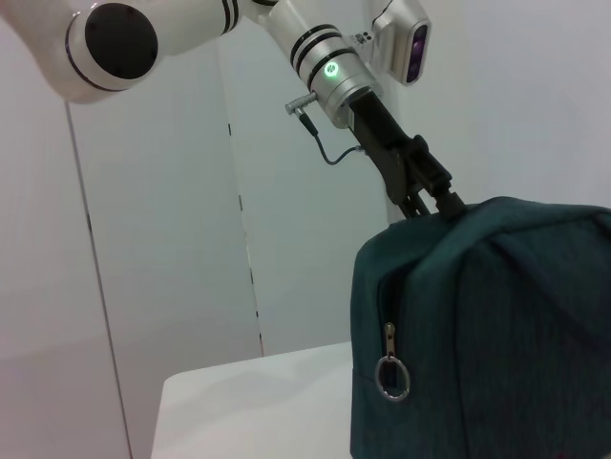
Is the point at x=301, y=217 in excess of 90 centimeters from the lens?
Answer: Yep.
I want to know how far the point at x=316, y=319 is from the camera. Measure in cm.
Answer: Estimated at 159.6 centimeters.
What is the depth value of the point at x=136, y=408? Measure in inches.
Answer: I'd estimate 64.2 inches.
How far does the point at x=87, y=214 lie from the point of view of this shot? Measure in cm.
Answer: 155.9 centimeters, roughly.
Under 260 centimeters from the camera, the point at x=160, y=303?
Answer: Yep.
